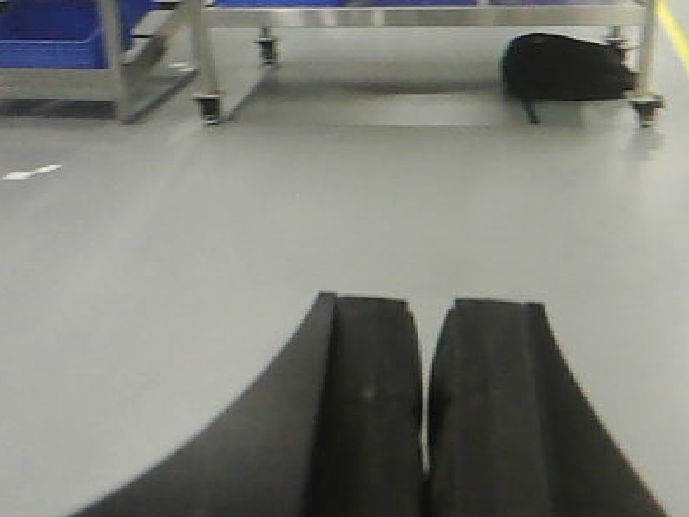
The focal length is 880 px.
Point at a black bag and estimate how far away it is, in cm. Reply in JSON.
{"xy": [563, 70], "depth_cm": 300.3}
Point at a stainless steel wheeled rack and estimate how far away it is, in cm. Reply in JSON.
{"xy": [426, 18], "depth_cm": 269.2}
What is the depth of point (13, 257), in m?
2.083
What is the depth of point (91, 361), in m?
1.689
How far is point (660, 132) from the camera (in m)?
2.715
